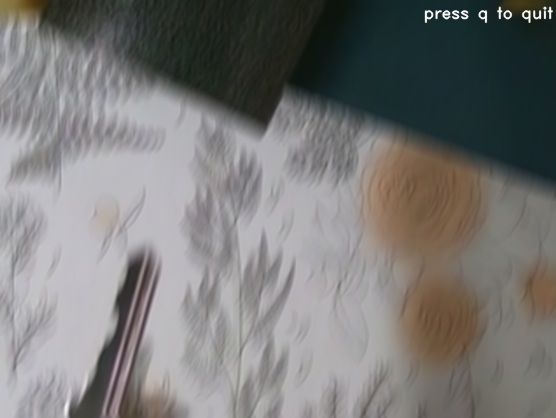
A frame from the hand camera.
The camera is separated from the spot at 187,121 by 22 cm.
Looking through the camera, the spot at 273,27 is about 8 cm away.
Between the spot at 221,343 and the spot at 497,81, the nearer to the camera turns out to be the spot at 497,81.
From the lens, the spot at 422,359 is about 23 cm away.
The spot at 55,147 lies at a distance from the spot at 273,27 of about 15 cm.
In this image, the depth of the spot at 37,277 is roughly 22 cm.
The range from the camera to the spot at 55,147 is 22 cm.
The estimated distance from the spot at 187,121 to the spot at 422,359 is 11 cm.
